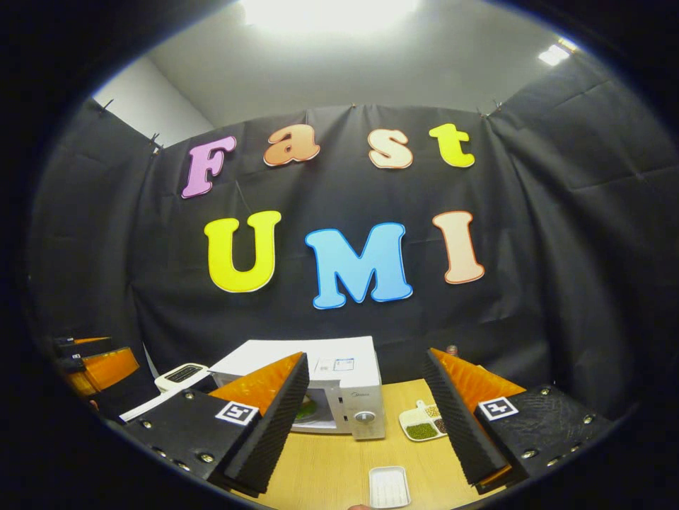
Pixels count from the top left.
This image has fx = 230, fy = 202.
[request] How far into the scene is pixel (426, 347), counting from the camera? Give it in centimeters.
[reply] Around 69.8 centimeters.
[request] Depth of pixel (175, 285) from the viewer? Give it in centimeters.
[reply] Around 70.7 centimeters.
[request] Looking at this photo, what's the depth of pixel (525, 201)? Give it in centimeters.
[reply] Around 67.4 centimeters.
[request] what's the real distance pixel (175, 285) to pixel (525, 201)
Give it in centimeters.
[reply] Around 146.7 centimeters.
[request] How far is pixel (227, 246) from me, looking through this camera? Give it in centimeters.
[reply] Around 71.7 centimeters.
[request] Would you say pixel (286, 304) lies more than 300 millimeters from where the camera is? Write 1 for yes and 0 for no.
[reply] 1
